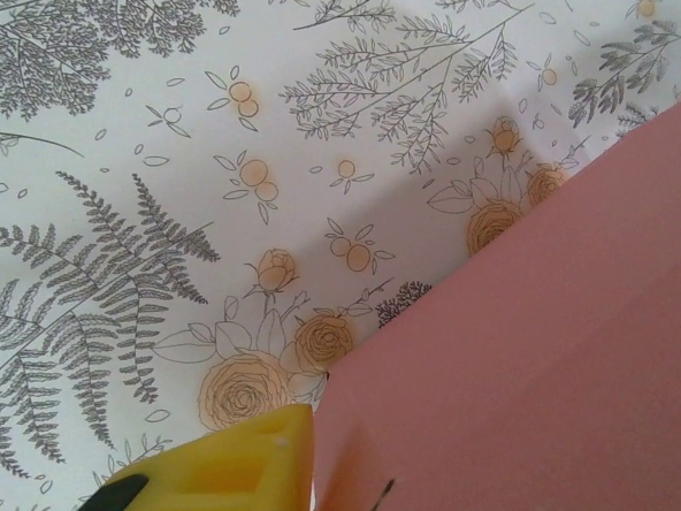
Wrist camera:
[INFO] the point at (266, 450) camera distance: 7.1 cm.
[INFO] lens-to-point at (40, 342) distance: 17.6 cm.
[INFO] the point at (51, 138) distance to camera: 18.2 cm.
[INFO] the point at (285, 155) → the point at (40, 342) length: 12.6 cm.
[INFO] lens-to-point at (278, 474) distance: 6.8 cm.
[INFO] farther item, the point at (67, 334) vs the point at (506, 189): The point at (506, 189).
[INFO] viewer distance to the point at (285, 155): 20.6 cm.
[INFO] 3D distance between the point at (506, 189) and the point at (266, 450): 20.4 cm.
